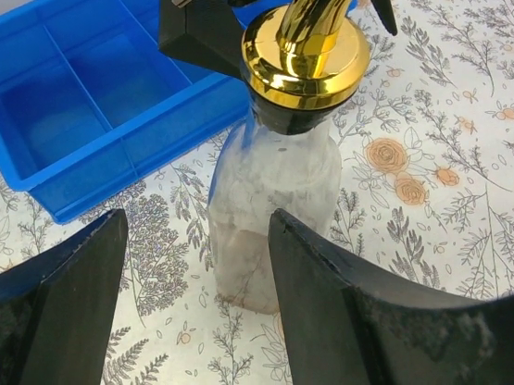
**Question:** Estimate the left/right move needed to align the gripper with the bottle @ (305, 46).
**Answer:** right by 0.03 metres

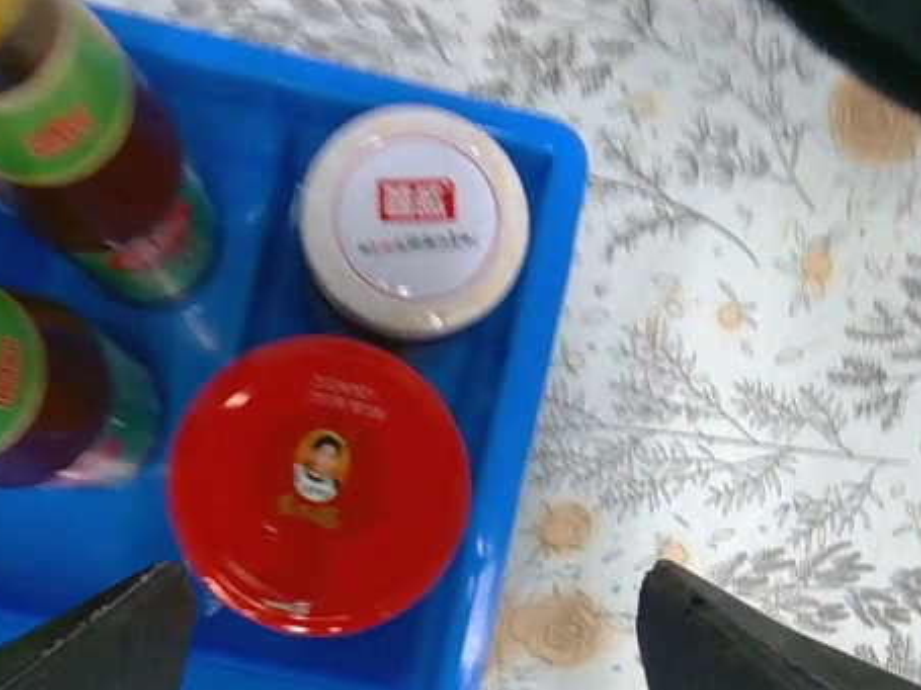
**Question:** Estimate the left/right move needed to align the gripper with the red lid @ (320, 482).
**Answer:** left by 0.02 metres

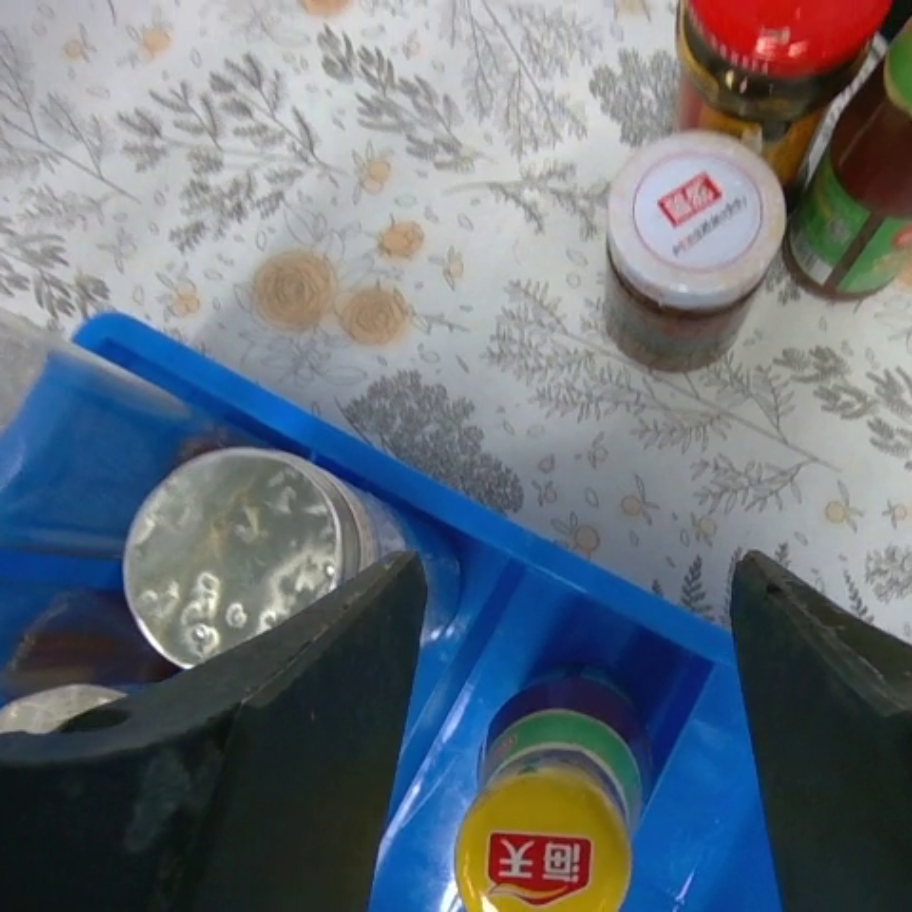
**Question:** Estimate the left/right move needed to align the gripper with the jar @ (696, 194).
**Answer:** right by 0.04 metres

